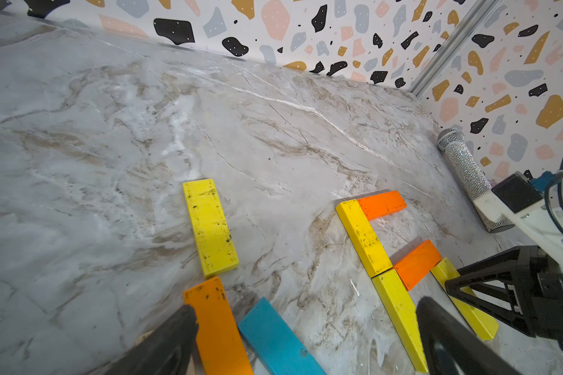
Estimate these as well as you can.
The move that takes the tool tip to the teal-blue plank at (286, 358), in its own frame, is 0.9 cm to the left, 9.3 cm down and 3.0 cm forward.
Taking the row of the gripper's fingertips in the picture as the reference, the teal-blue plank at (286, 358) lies below it.
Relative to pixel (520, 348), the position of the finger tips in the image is higher.
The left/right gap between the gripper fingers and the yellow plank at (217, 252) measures 7.1 cm to the left.
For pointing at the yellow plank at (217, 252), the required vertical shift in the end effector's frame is down.
